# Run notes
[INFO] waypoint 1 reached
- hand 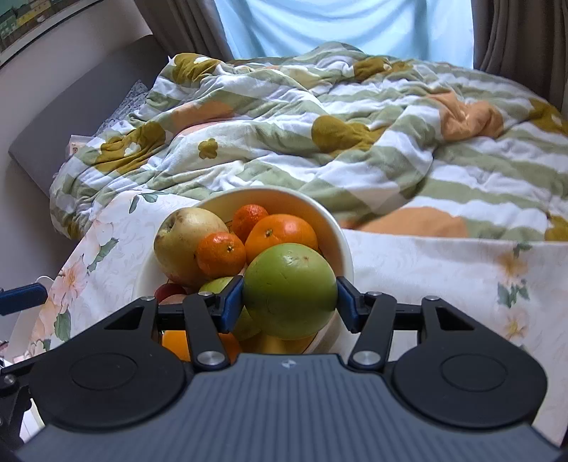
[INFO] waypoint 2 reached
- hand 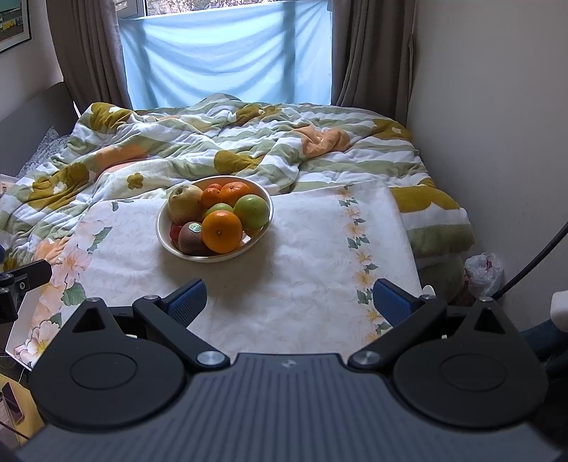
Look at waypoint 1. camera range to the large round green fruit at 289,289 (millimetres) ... 113
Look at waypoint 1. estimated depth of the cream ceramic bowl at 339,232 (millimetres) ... 198
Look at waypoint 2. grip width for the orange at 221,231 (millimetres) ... 59
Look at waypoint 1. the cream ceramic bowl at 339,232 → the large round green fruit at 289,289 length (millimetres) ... 95
